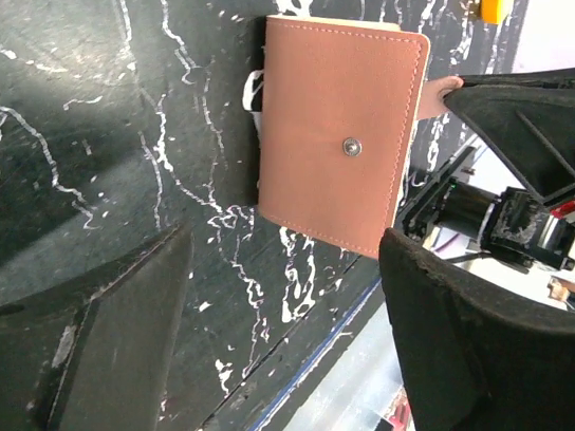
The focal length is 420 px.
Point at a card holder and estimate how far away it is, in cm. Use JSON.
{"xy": [341, 79], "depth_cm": 18.2}
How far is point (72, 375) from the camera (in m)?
0.070
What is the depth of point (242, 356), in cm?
28.7
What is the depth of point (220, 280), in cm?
23.8
